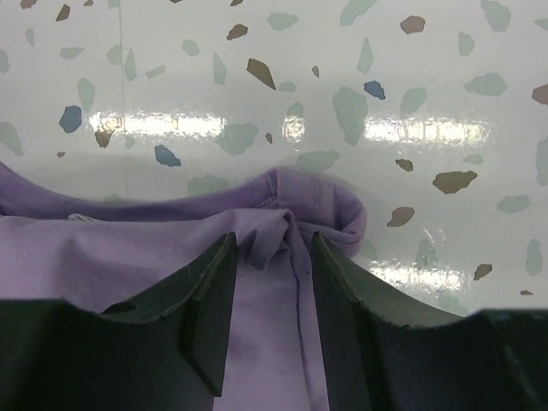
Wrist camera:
Prompt: For the next grasp on the purple fabric @ x=36, y=255, shift left or shift right?
Response: Left, no doubt.

Prompt: Estimate the camera's range to the purple fabric @ x=36, y=255. (Unit: centimeters)
Response: About 13.8 cm.

